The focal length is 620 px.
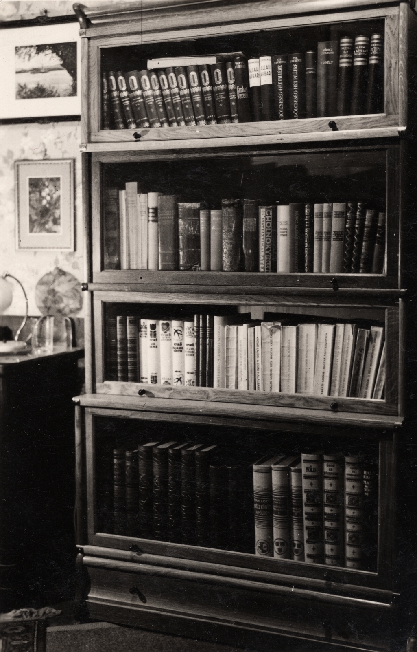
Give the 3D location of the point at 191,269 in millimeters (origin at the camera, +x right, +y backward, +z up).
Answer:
(-52, -1928, 177)

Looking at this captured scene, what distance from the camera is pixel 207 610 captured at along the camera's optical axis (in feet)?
6.19

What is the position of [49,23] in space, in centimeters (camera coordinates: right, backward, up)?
(-60, -232, 114)

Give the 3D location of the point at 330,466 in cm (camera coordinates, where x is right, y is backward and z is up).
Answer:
(36, -182, -42)

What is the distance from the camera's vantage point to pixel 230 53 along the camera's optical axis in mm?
1866

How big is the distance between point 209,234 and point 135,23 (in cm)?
67

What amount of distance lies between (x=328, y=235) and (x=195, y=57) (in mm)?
694

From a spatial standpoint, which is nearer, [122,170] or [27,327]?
[122,170]

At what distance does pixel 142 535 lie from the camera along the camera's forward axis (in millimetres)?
1991

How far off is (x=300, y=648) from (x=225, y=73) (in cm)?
170

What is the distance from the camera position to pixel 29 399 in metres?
2.11

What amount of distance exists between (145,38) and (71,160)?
64cm

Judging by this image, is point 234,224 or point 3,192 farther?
point 3,192

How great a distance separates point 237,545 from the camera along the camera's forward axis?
191 centimetres

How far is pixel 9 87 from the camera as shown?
2.41m

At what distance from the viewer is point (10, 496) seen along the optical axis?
2057 millimetres

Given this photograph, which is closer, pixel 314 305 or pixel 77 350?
pixel 314 305

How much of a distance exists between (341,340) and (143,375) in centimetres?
65

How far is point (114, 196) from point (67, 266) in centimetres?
54

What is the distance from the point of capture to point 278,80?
1801 millimetres

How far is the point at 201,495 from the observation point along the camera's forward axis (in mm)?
1948
